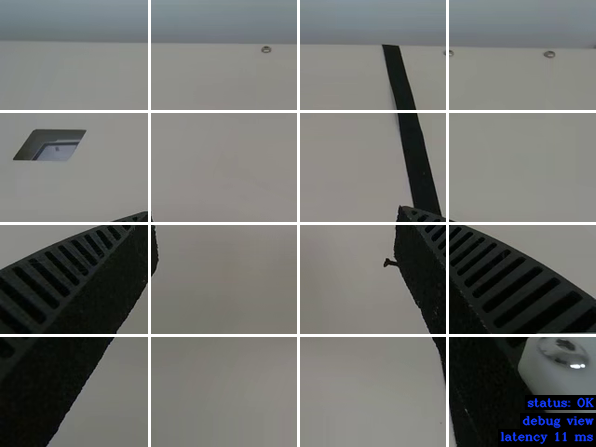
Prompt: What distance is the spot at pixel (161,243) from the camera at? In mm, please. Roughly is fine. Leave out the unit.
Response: 316

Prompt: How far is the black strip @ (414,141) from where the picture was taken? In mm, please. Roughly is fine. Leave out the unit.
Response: 399

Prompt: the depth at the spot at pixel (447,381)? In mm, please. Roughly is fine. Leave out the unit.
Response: 252

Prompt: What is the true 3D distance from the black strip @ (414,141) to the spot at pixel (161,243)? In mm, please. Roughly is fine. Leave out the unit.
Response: 281

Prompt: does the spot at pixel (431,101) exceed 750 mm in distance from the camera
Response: no

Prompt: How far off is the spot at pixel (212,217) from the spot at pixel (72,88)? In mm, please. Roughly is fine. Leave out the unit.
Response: 290

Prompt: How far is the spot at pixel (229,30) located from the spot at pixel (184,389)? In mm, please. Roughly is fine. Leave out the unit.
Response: 519

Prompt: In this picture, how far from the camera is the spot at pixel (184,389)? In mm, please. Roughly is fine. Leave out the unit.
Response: 246

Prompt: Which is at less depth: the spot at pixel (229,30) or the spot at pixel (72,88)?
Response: spot at pixel (72,88)

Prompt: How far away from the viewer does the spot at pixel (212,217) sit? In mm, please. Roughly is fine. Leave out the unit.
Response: 334

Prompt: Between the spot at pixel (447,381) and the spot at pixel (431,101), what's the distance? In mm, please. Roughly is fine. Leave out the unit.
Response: 325

